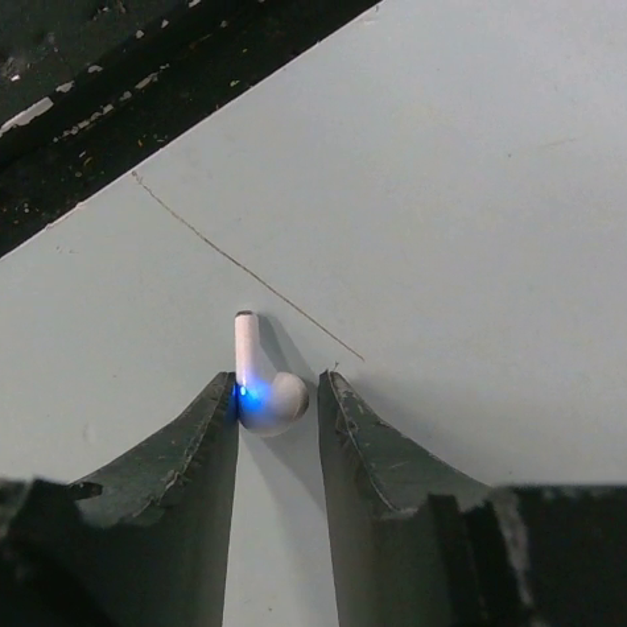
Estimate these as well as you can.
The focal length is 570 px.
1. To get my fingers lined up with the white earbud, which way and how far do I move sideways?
My estimate is 0.1 cm left.
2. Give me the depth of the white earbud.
Roughly 14.4 cm from the viewpoint.
